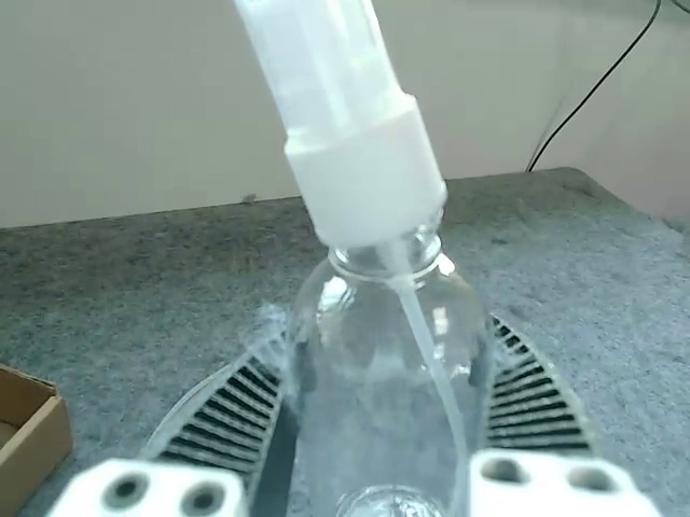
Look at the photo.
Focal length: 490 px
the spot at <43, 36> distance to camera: 0.334 m
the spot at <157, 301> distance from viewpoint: 0.364 m
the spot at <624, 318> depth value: 0.435 m
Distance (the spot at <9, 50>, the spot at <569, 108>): 0.590 m
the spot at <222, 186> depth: 0.459 m
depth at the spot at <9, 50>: 0.329 m
